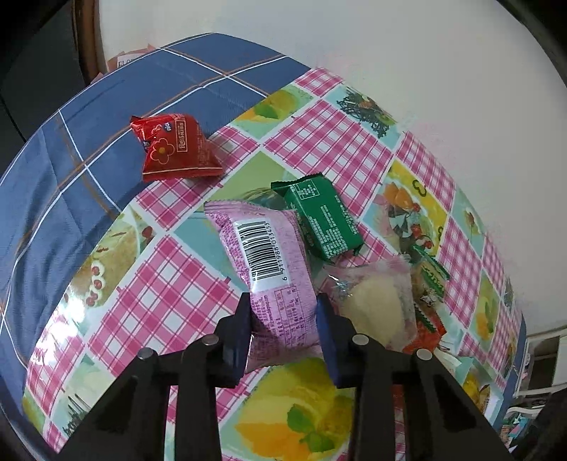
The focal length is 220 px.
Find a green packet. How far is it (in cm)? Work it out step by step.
Pixel: (329, 231)
Endpoints: (297, 179), (342, 253)
Size in pixels = sqrt((342 - 297)^2 + (253 - 179)^2) = 87 px
Actual size: about 7.0 cm
Distance = focal length * actual size / size in pixels = 220 * 7.0 / 87 = 17.7 cm
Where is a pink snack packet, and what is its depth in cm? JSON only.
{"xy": [262, 242], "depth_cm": 11.3}
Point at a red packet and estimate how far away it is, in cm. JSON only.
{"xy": [178, 149], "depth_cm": 14.5}
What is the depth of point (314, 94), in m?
0.243
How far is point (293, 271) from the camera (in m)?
0.113
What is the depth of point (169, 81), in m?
0.214
